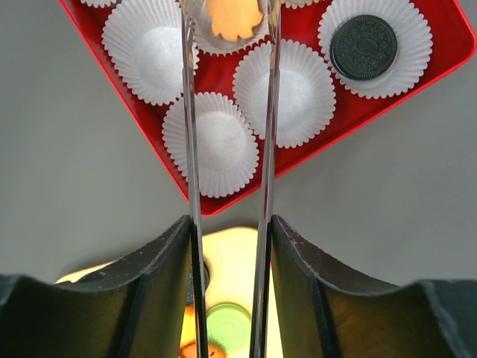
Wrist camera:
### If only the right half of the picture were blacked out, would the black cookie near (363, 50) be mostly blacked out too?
yes

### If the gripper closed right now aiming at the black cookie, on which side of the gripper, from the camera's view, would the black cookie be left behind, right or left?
right

